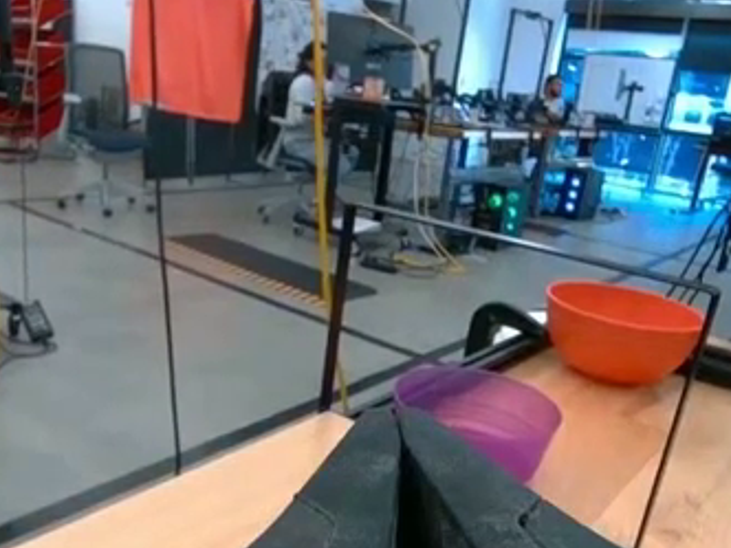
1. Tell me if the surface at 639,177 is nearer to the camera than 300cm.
Nope.
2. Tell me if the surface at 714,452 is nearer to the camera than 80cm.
Yep.
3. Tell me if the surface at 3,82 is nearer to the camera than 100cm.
Nope.
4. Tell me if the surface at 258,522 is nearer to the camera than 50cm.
Yep.
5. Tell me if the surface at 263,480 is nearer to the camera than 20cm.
Nope.
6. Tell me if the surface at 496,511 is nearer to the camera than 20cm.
Yep.
